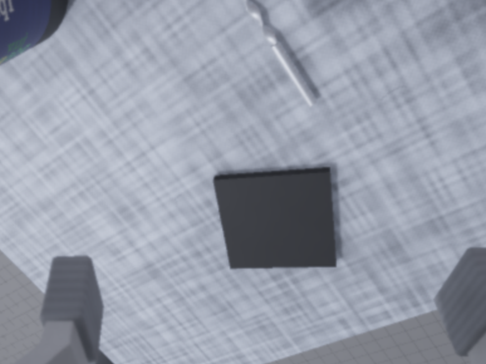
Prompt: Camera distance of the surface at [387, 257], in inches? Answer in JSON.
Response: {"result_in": 8.5}

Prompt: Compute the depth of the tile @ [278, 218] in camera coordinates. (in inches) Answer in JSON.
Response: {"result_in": 8.2}

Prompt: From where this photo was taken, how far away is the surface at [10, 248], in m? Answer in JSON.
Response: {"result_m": 0.241}

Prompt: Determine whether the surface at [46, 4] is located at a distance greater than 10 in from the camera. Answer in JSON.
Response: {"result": false}

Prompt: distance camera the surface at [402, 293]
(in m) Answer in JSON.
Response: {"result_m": 0.225}

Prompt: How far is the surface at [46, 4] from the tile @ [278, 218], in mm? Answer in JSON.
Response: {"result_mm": 122}

